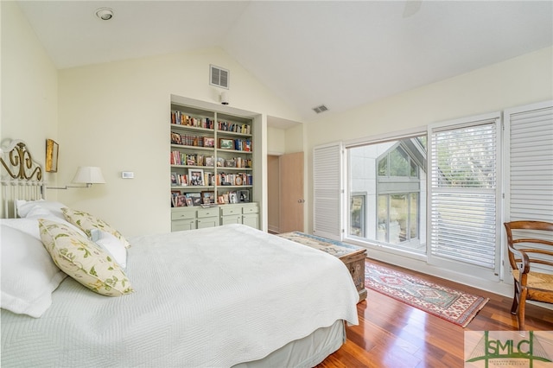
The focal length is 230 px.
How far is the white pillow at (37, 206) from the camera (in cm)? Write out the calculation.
Edges: (16, 205), (66, 206)
True size ≈ 37.1 cm
Size in pixels = √((66 - 16)² + (206 - 205)²) = 50 px
Depth = focal length × true size / size in pixels = 230 × 37.1 / 50 = 170.7 cm
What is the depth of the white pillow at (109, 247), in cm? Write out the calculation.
Edges: (91, 230), (126, 264)
True size ≈ 33.5 cm
Size in pixels = √((126 - 91)² + (264 - 230)²) = 49 px
Depth = focal length × true size / size in pixels = 230 × 33.5 / 49 = 157.2 cm
